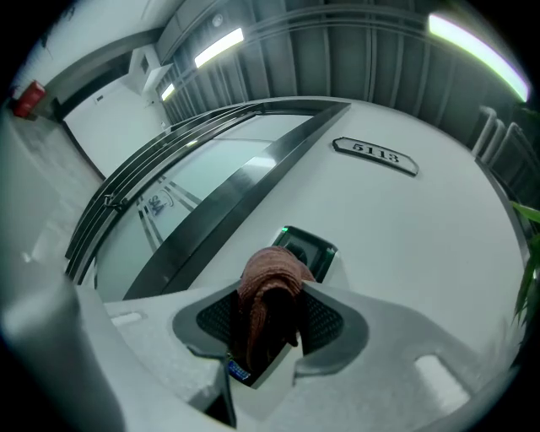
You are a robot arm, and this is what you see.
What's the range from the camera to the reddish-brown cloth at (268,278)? The depth is 8.0 centimeters.
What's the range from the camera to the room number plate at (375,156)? The depth is 27.9 centimeters.
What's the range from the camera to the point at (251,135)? The depth is 66.5 centimeters.
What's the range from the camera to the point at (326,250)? The depth is 13.7 centimeters.
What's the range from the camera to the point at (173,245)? The depth is 17.4 centimeters.
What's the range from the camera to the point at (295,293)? The depth is 8.8 centimeters.
